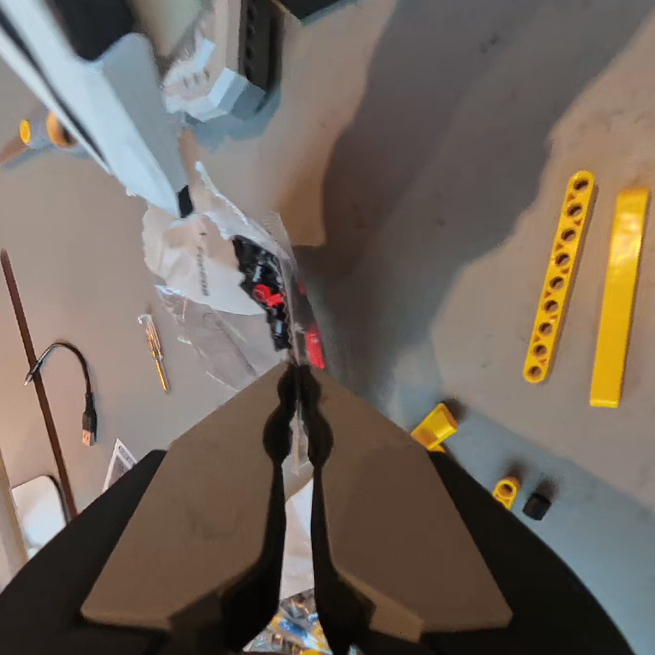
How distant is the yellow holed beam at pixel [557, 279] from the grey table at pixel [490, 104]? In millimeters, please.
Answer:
73 millimeters
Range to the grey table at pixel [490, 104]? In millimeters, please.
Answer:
197 millimeters
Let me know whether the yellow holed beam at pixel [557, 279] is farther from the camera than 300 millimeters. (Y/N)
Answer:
N
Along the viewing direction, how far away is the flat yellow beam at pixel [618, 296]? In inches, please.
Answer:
6.3 inches
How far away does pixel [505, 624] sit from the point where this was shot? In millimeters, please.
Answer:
59 millimeters
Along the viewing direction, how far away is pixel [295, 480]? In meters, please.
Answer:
0.244 meters
